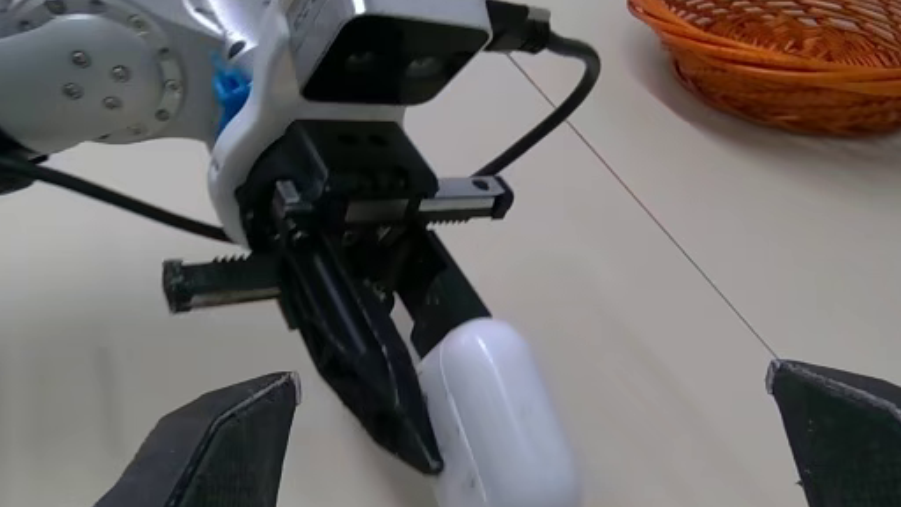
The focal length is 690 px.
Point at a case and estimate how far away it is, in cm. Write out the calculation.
Position in the image: (497, 432)
Endpoints: (441, 448), (559, 422)
Size in pixels = sqrt((559 - 441)^2 + (448 - 422)^2) = 121 px
Actual size ≈ 2.7 cm
Depth = focal length * actual size / size in pixels = 690 * 2.7 / 121 = 15.4 cm
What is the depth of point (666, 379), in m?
0.327
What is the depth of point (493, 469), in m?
0.147
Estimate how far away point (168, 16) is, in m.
0.217
